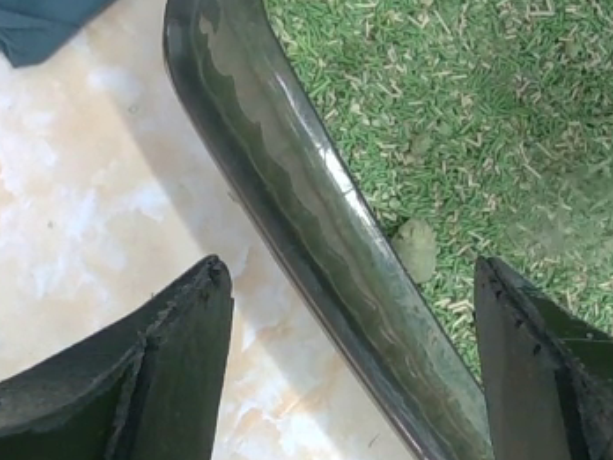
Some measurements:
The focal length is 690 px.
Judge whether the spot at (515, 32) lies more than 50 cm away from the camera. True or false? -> False
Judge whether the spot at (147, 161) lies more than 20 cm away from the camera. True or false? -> True
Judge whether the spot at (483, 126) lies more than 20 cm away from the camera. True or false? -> True
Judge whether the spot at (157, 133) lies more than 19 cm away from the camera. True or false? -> True
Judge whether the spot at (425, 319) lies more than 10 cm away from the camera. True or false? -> True
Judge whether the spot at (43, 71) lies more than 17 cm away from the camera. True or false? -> True
